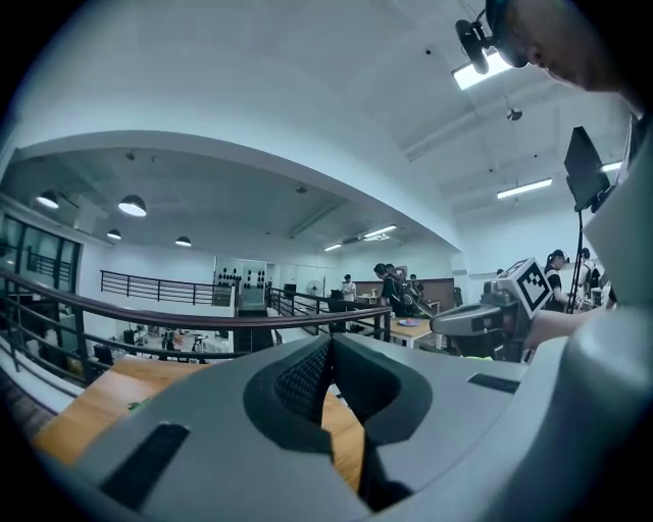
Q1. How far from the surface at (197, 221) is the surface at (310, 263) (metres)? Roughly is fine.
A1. 4.5

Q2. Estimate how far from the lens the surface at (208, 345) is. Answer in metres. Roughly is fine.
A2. 3.6

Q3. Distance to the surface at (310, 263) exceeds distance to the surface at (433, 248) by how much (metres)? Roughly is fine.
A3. 1.9

